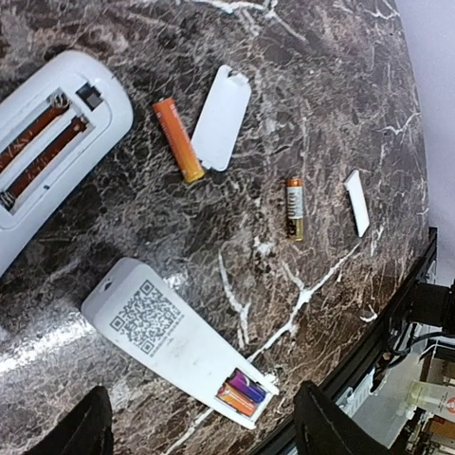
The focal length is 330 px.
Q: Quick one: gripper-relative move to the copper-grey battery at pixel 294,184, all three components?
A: 6.2 cm to the right, 2.9 cm up, 14.1 cm forward.
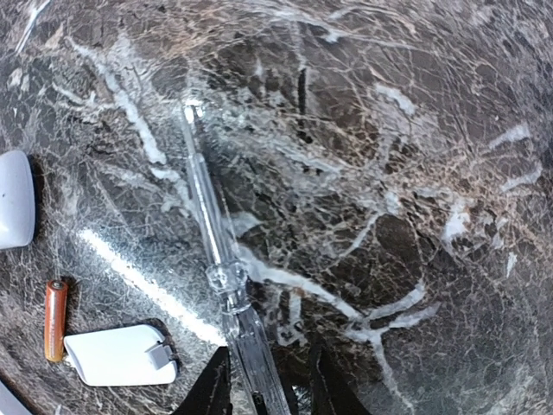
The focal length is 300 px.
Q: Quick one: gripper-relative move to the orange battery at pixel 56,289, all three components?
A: 9.2 cm to the left, 1.1 cm up, 1.5 cm forward.
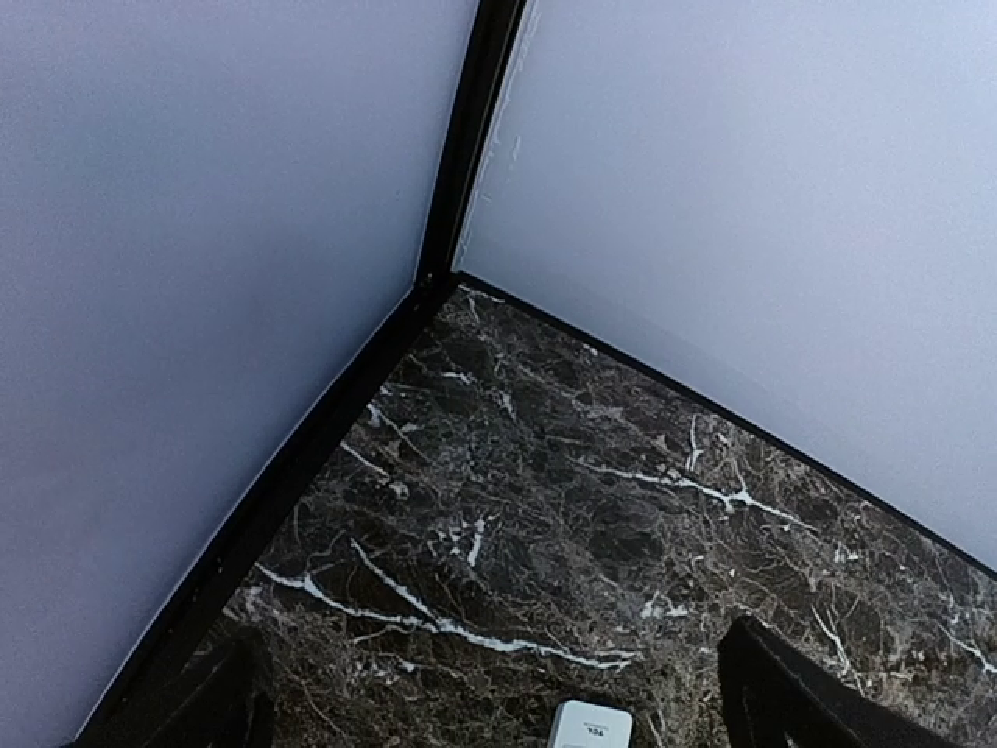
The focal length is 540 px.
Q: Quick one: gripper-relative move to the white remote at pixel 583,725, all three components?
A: 6.3 cm to the right, 25.3 cm down, 12.1 cm forward.
